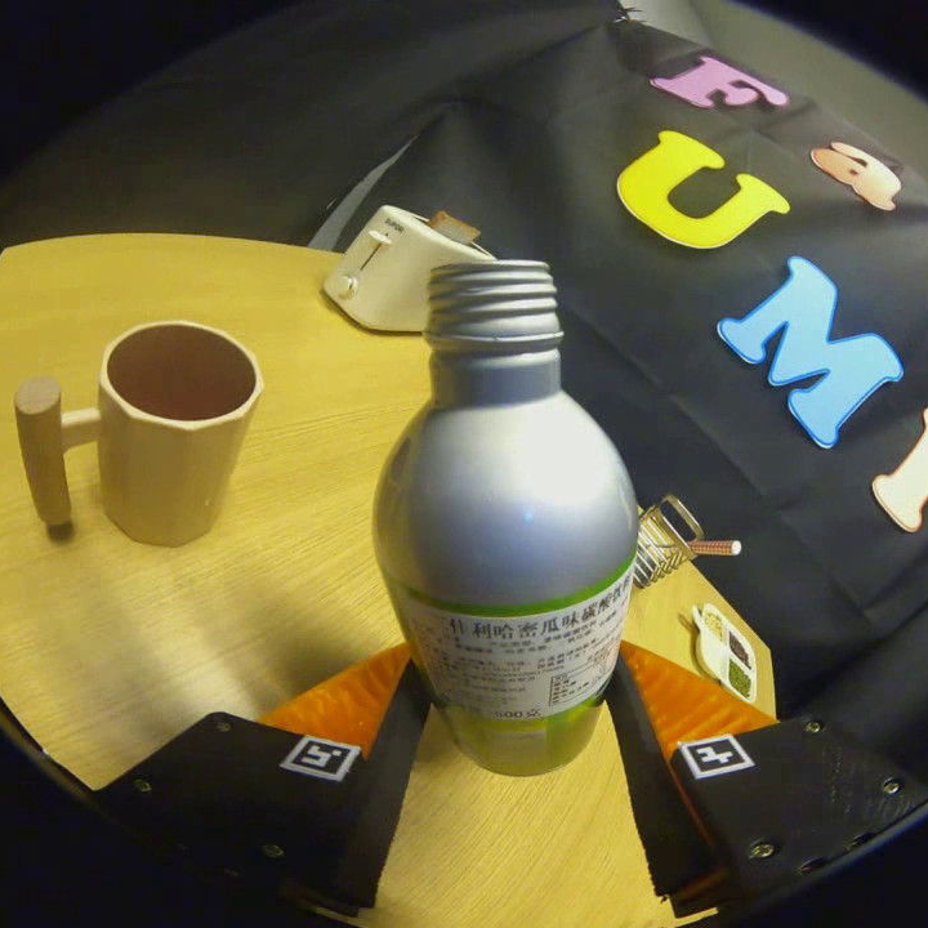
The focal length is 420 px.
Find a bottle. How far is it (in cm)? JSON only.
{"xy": [504, 491], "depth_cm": 7.5}
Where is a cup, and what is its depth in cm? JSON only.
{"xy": [172, 478], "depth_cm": 14.0}
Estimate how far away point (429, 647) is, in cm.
9.3
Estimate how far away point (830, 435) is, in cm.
60.3
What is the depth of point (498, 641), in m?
0.083
